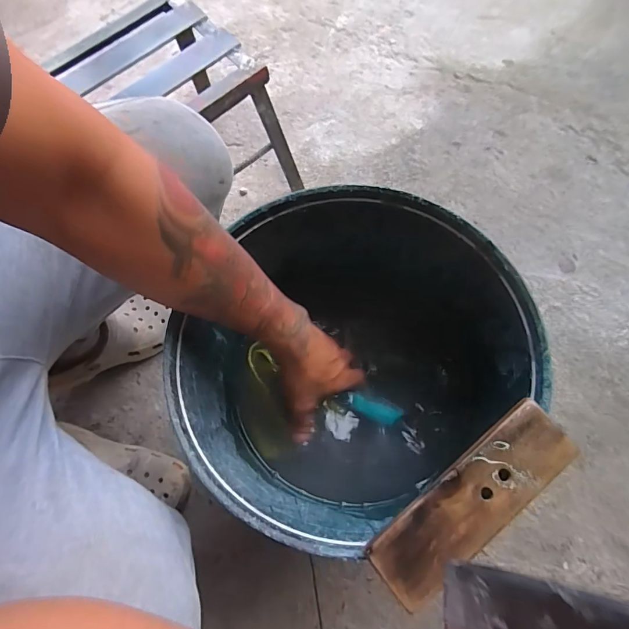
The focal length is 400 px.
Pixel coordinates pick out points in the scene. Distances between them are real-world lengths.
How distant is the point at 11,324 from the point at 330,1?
1.03 metres

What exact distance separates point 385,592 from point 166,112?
629 millimetres

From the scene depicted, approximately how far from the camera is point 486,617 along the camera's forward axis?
7.34 inches

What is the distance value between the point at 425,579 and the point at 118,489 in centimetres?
23.5

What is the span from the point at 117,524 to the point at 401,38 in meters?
1.02

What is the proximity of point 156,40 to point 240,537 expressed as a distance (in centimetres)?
74.7

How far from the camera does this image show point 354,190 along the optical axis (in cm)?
37.3

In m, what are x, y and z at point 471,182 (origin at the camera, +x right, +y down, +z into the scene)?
(0.289, -0.243, 0.730)

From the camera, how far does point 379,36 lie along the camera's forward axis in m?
0.88

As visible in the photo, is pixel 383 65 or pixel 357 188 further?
pixel 383 65

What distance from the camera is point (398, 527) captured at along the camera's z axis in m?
0.25

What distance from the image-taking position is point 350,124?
2.653ft

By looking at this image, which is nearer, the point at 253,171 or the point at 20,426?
the point at 20,426

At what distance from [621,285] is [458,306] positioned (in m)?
0.41

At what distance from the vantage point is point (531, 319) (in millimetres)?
319

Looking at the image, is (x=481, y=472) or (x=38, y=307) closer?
(x=481, y=472)

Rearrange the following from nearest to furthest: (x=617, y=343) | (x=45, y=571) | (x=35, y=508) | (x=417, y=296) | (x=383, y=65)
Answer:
(x=45, y=571), (x=35, y=508), (x=417, y=296), (x=617, y=343), (x=383, y=65)

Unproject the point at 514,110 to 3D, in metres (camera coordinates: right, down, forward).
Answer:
(0.401, -0.409, 0.795)

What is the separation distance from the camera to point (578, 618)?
6.70 inches

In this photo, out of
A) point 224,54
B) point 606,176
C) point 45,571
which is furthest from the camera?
point 606,176

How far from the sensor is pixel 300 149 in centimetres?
77.9

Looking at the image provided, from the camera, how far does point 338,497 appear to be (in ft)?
1.40

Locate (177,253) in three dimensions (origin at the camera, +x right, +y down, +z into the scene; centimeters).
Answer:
(-9.3, -4.2, 27.0)
